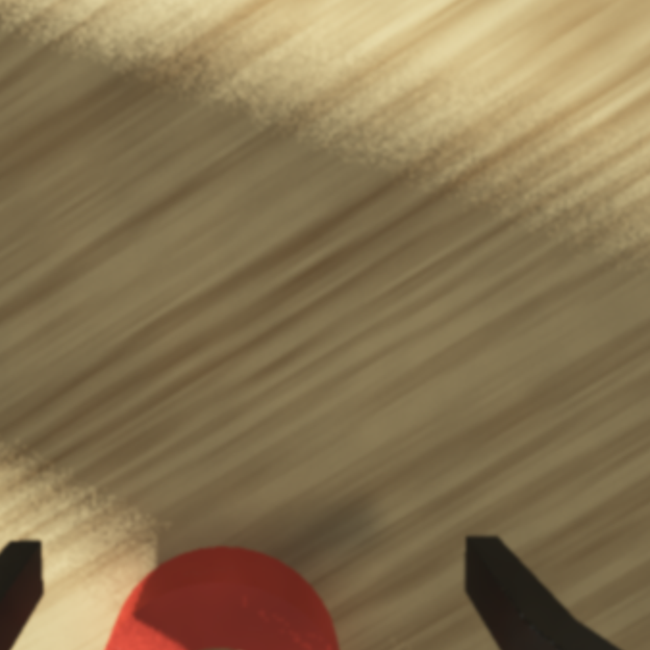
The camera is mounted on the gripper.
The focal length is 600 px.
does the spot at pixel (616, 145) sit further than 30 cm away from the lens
No.
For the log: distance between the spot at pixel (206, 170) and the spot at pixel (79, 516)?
Estimated: 10.6 cm.
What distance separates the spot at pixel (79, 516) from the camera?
The camera is 16.9 cm from the spot at pixel (79, 516).
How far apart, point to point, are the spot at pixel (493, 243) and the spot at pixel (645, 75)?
I'd say 6.0 cm.
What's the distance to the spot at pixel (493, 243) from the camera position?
Maybe 17.2 cm.
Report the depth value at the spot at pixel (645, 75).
The spot at pixel (645, 75) sits about 17.1 cm away.
